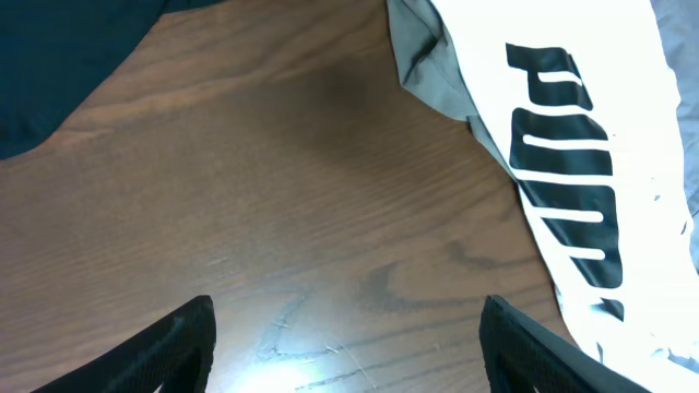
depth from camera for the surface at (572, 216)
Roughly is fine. Around 27 cm
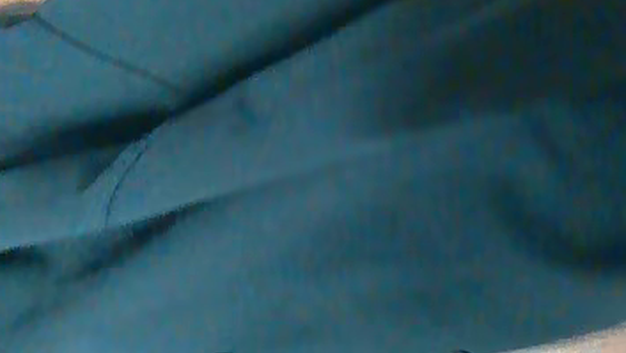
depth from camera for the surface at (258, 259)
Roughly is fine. Around 19 cm
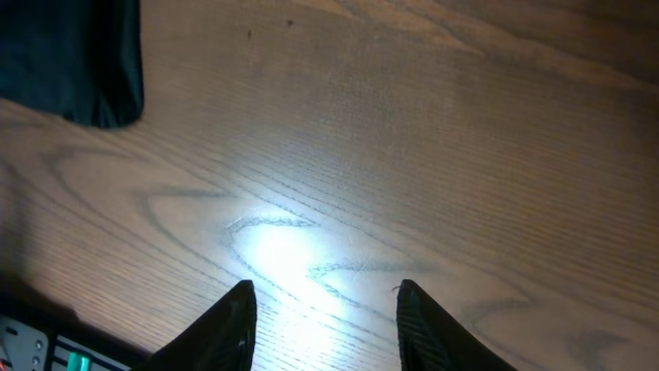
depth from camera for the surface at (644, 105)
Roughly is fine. Around 25 cm
